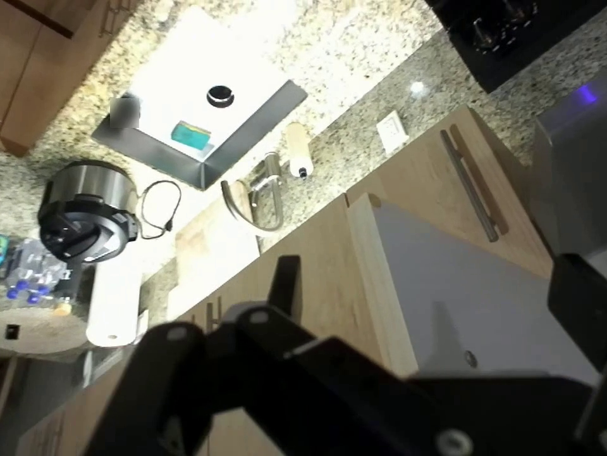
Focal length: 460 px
[request] Distance of the spot at pixel 293,296 from the lens?
[reply] 0.13 meters
[request] Which one is less deep in the scene, the spot at pixel 271,321 or the spot at pixel 128,82?
[reply] the spot at pixel 271,321
[request] For this image, determine the depth of the spot at pixel 182,88.
[reply] 1.45 meters
